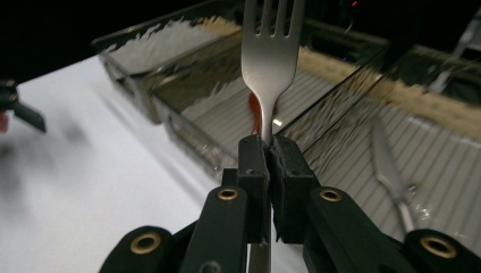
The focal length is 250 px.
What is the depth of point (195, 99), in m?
0.34
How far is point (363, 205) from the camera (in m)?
0.23
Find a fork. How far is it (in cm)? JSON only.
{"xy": [271, 51], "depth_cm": 8.7}
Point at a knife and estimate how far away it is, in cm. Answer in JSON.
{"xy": [388, 165], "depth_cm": 26.3}
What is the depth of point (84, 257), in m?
0.23
